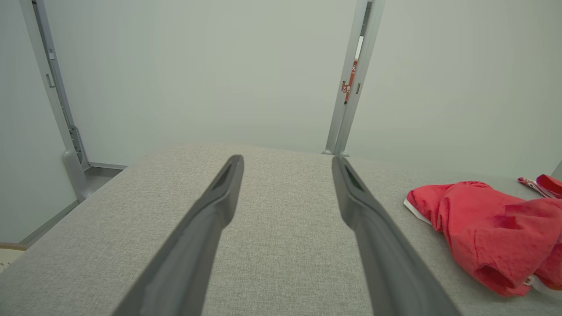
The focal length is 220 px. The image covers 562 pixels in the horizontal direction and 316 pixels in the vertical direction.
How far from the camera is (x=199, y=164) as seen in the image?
0.408m

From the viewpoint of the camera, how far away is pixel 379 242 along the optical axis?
0.215 feet

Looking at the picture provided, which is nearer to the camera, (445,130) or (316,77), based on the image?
(316,77)

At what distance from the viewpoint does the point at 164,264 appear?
0.190 ft

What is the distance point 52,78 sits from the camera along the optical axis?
0.541 m

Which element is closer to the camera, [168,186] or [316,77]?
[168,186]

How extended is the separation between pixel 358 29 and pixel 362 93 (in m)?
0.202

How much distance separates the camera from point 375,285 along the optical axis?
2.46 inches

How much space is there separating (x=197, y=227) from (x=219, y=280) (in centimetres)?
18.7

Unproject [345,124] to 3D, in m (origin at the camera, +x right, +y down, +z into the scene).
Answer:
(0.239, -0.102, 0.794)

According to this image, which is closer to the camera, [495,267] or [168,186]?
[495,267]

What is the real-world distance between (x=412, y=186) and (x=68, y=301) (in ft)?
1.659

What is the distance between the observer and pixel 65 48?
26.50 inches

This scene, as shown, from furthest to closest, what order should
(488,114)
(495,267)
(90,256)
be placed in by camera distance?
(488,114) > (90,256) > (495,267)

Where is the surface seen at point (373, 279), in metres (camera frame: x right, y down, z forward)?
(0.028, 0.038, 0.063)

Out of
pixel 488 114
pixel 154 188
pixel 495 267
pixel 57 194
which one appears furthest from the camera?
pixel 488 114

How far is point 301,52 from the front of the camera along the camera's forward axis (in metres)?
0.688

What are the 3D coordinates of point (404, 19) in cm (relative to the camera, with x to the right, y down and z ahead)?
(37.8, -40.8, 64.2)

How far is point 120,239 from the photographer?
0.247 metres

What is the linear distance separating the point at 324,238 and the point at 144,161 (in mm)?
367

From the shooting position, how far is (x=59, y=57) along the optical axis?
0.684 m

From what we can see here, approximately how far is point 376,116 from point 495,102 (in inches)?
17.24

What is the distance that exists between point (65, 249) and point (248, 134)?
2.032ft
